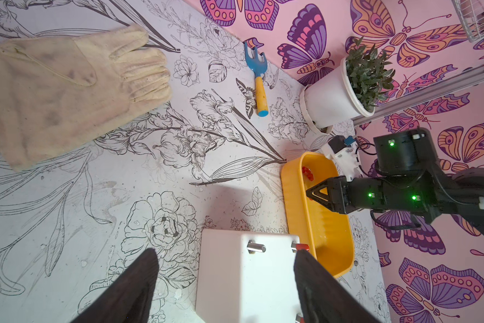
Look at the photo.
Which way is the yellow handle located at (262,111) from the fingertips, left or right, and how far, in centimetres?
8.4 centimetres right

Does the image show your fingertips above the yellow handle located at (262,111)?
no

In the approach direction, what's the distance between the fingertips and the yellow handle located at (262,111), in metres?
0.374 metres

